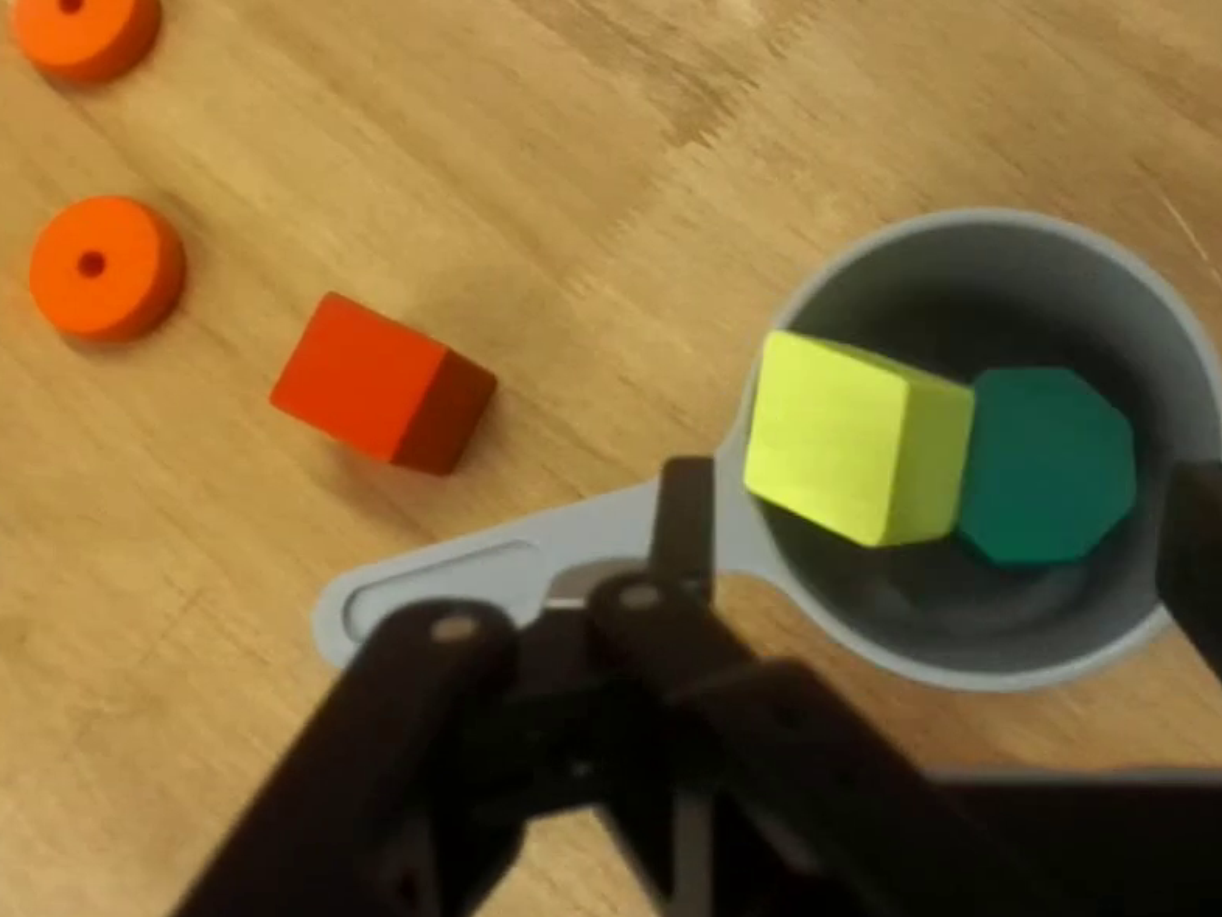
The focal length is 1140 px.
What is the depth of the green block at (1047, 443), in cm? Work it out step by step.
True size: about 3.8 cm
Endpoints: (1047, 367), (1047, 566)
Apparent size = 566 - 367 = 199 px
Distance from the camera = focal length * true size / apparent size = 1140 * 3.8 / 199 = 21.8 cm
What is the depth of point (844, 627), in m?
0.199
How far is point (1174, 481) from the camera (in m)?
0.162
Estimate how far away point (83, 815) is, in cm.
27.0
